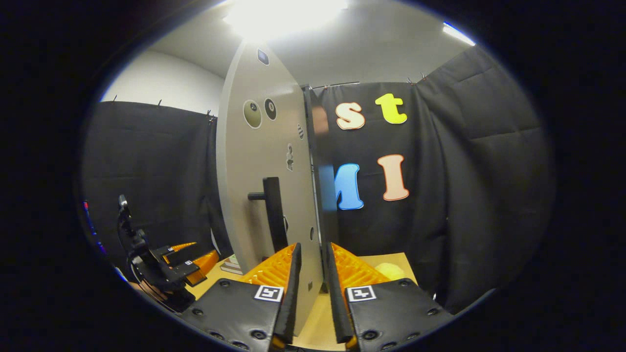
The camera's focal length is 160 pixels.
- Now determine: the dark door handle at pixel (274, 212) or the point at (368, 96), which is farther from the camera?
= point at (368, 96)
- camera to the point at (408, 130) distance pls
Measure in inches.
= 29.2
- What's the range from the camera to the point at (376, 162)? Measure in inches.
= 31.1
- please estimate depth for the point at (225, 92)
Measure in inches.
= 5.4
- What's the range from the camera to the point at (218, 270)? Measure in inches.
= 25.2
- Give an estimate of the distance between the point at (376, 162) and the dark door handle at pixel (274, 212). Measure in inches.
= 29.0
